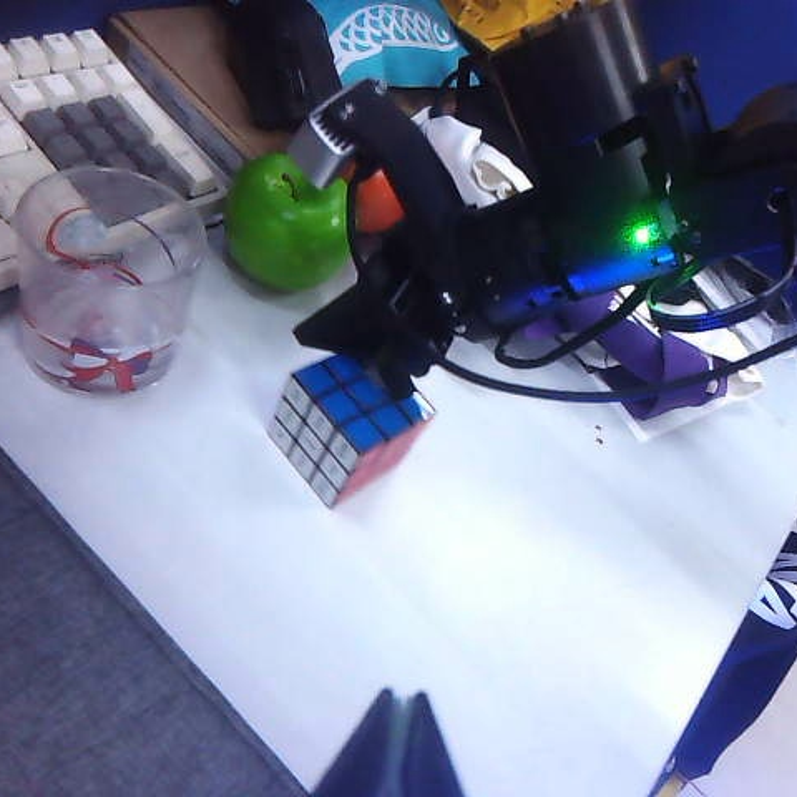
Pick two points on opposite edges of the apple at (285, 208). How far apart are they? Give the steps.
Actual span ≈ 8.0 cm
Edge pixels: (284, 154), (288, 289)
Span in the image = √((288 − 284)² + (289 − 154)²) = 135 px
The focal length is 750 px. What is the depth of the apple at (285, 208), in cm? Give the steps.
Depth = focal length × actual span ÷ span in the image = 750 × 8.0 ÷ 135 = 44.4 cm
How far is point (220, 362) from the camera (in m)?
0.434
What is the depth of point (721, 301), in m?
0.626
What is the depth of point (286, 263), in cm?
44.9
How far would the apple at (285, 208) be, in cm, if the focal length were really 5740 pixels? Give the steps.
Depth = focal length × actual span ÷ span in the image = 5740 × 8.0 ÷ 135 = 340.1 cm
